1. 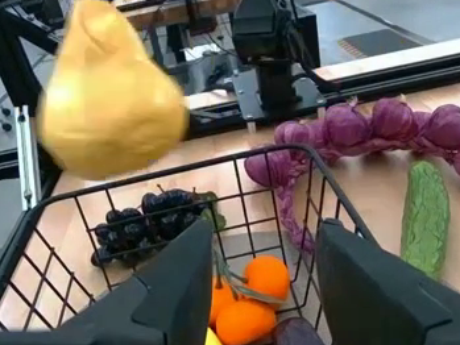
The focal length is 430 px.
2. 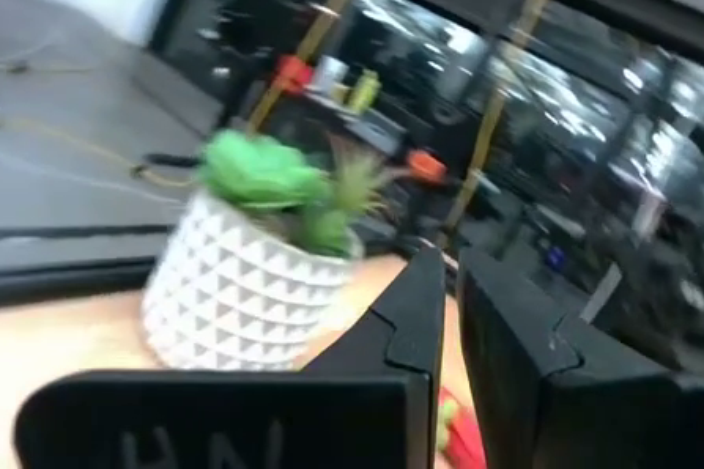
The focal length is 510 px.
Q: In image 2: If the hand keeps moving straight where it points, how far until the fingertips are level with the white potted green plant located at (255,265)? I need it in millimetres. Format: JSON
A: {"answer_mm": 216}
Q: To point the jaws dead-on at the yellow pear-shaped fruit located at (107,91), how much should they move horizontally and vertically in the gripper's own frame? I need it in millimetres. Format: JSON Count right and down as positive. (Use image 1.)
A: {"right_mm": -65, "down_mm": -18}
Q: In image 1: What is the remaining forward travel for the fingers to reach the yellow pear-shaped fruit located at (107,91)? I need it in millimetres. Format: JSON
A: {"answer_mm": 92}
